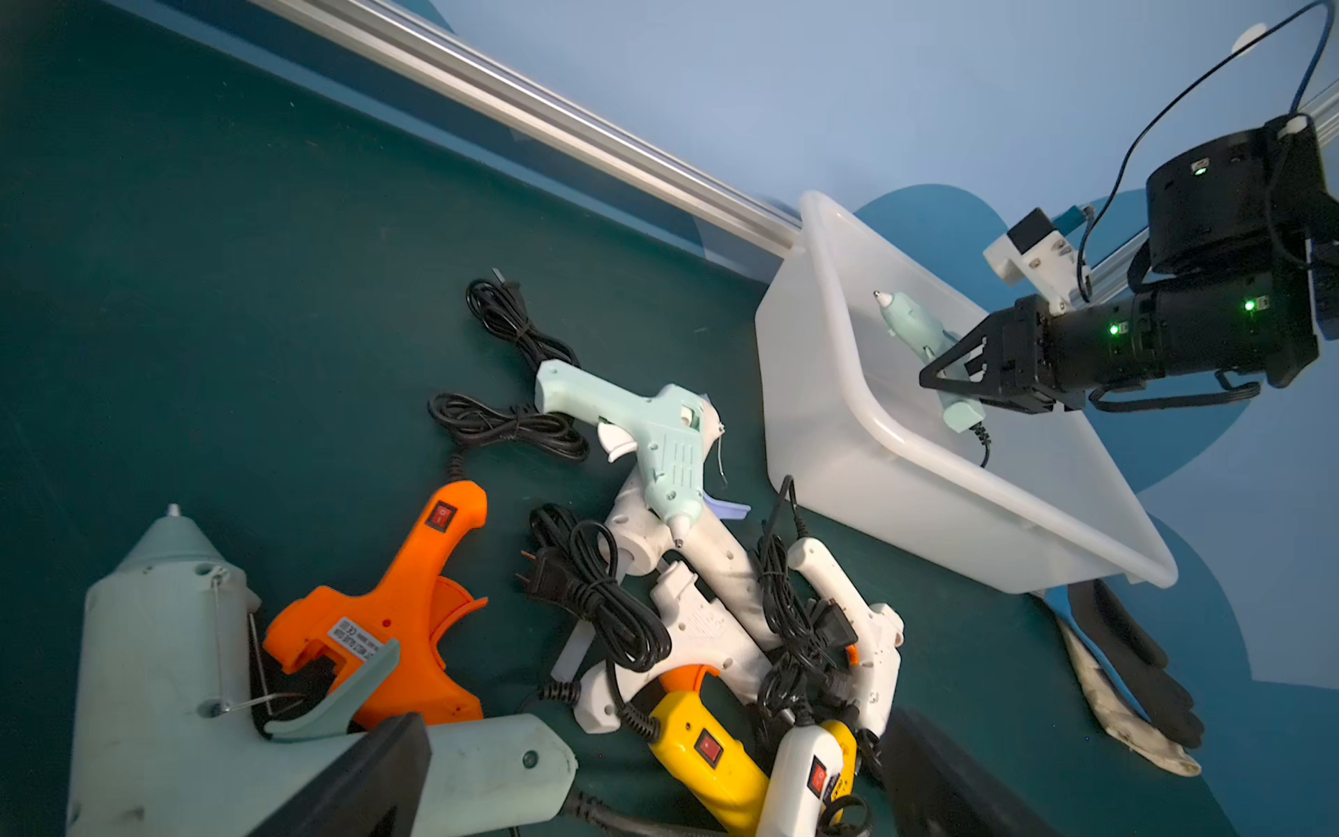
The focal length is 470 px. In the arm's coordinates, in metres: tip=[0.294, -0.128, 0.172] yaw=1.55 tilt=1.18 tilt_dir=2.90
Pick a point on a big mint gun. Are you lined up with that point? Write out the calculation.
Big mint gun: pixel (159, 653)
Going straight down, the gripper lands at: (524, 763)
Error right in the picture ≈ -0.120 m
Error up in the picture ≈ 0.024 m
Picture right, in the arm's axes = (cos(yaw), sin(yaw)) = (cos(1.55), sin(1.55)) = (0.021, 1.000)
Picture up, in the arm's axes = (-sin(yaw), cos(yaw)) = (-1.000, 0.021)
Move = error right × picture right + error up × picture up = -0.120 × (0.021, 1.000) + 0.024 × (-1.000, 0.021) = (-0.027, -0.119) m
Target = tip + move = (0.294, -0.128) + (-0.027, -0.119) = (0.267, -0.247) m
Distance to move = √((-0.027)² + (-0.119)²) = 0.122 m
Lined up (within 0.02 m)? 0.122 ≥ 0.02, so no
